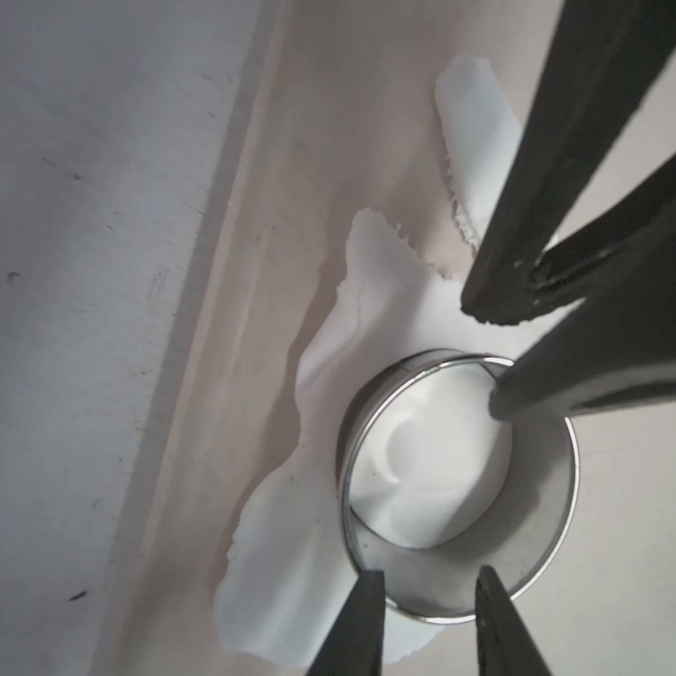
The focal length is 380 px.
Operator: Exercise: find the lateral displacement from the fingertips to the round white dumpling wrapper at (426, 467). Tell me briefly.
Robot: Maybe 1.3 cm to the right.
Operator: Horizontally speaking, is the ragged white dough at (299, 526) right of the tool tip? (Y/N)
Robot: N
Operator: Forward gap along the tool axis between gripper tips and the round white dumpling wrapper at (426, 467)? Tell me briefly.
Robot: Estimated 3.7 cm.
Operator: How far must the jaws travel forward to reach the level of the ragged white dough at (299, 526)? Tell me briefly.
Robot: 2.6 cm or so.
